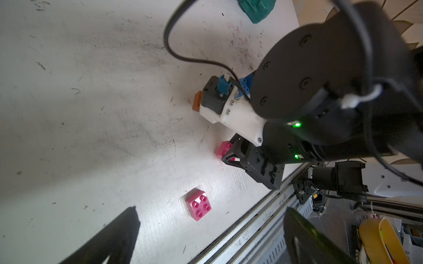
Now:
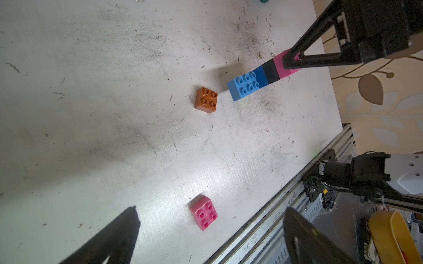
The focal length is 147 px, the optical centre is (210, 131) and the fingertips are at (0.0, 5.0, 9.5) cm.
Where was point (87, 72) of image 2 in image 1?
[101, 73]
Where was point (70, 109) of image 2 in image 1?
[84, 103]
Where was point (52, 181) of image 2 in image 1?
[64, 164]
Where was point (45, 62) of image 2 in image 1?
[67, 62]
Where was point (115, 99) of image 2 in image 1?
[123, 97]
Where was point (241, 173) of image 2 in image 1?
[233, 172]
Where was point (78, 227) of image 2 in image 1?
[83, 208]
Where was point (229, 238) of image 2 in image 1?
[222, 233]
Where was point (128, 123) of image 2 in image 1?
[133, 119]
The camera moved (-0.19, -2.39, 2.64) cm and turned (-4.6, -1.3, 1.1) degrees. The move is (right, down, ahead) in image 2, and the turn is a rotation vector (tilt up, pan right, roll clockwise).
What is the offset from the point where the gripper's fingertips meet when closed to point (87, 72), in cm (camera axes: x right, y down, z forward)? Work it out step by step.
Match in image 1: (101, 73)
Lens distortion: small
Without the rotation = (101, 73) rotated by (4.6, 1.3, -1.1) degrees = (101, 62)
Parallax in x = 101 - 87 = 14 px
Pixels from centre = 101 - 210 = -109 px
Depth = (focal length * move right - pixels from centre * move ahead) / parallax = (147 * (-0.19) - (-109) * 2.64) / 14 = (-27.93 - (-287.76)) / 14 = 259.83 / 14 = 18.6 cm
Right of the camera ~ -15.5 cm
Down from the camera ~ -7.0 cm
From the fingertips = (right, down, depth) - fingertips = (-15.5, -7.0, 18.6) - (0.0, 5.0, 9.5) = (-15.5, -12.0, 9.1) cm
If I closed now, would that point be between the fingertips? no
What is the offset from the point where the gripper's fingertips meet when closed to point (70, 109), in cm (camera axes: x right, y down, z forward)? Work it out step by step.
Match in image 1: (84, 103)
Lens distortion: small
Without the rotation = (84, 103) rotated by (4.6, 1.3, -1.1) degrees = (87, 94)
Parallax in x = 87 - 70 = 17 px
Pixels from centre = 87 - 210 = -123 px
Depth = (focal length * move right - pixels from centre * move ahead) / parallax = (147 * (-0.19) - (-123) * 2.64) / 17 = (-27.93 - (-324.72)) / 17 = 296.79 / 17 = 17.5 cm
Right of the camera = (x - centre x) * depth / focal length = (70 - 210) * 17.5 / 147 = -16.7 cm
Down from the camera = (y - centre y) * depth / focal length = (109 - 131) * 17.5 / 147 = -2.6 cm
From the fingertips = (right, down, depth) - fingertips = (-16.7, -2.6, 17.5) - (0.0, 5.0, 9.5) = (-16.7, -7.6, 8.0) cm
If I closed now, would that point be between the fingertips? no
